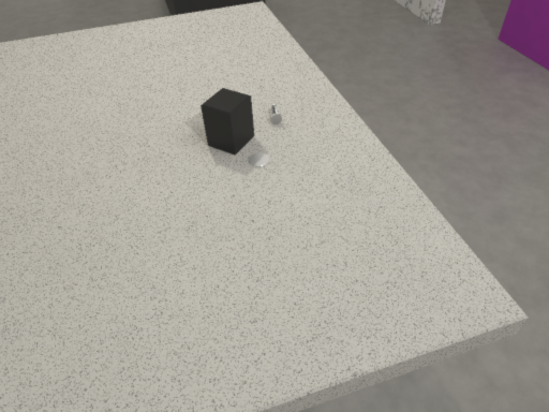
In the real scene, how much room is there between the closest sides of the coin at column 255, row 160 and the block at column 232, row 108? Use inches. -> 0.6in
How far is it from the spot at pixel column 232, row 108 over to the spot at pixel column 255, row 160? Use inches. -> 2.4in
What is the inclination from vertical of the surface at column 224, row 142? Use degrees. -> 0 deg
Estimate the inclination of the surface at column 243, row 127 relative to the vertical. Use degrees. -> 0 deg
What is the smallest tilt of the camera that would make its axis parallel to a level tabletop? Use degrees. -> 45 deg
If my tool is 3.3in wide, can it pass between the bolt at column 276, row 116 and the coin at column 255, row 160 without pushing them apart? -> nope
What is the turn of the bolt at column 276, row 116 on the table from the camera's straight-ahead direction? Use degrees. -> 4 deg
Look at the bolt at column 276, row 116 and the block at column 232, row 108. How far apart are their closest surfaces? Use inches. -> 1.2in
